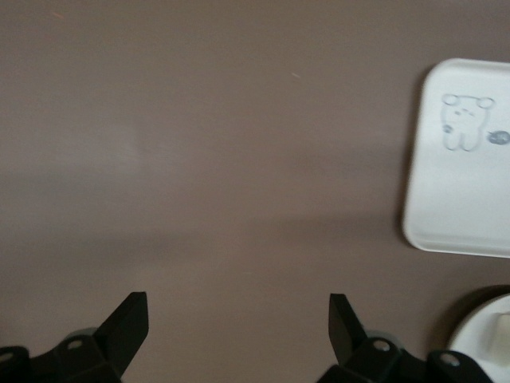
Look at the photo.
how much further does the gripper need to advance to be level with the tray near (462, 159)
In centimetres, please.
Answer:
~19.9 centimetres
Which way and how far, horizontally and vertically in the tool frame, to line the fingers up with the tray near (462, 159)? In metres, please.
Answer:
0.248 metres right / 0.086 metres up
